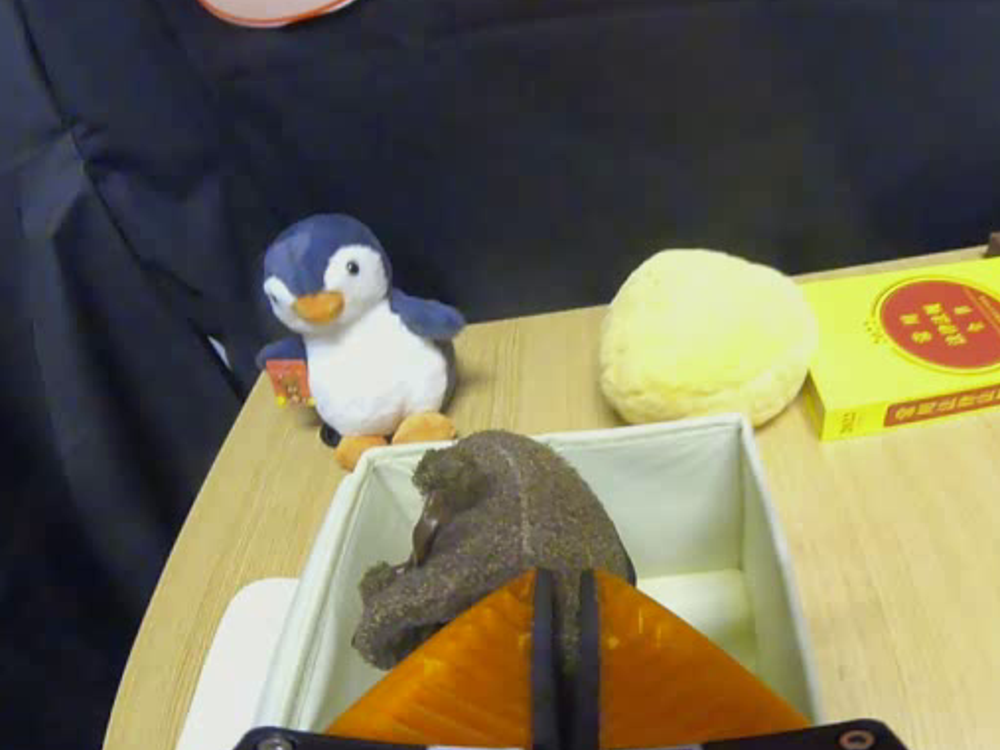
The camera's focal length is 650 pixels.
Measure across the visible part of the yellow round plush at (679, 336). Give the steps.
Physical size ≈ 15.3 cm
Endpoints: (602, 335), (817, 338)
Apparent size = √((817 - 602)² + (338 - 335)²) = 215 px
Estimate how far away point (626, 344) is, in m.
0.450
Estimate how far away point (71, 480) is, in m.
0.634
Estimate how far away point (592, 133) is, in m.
0.631
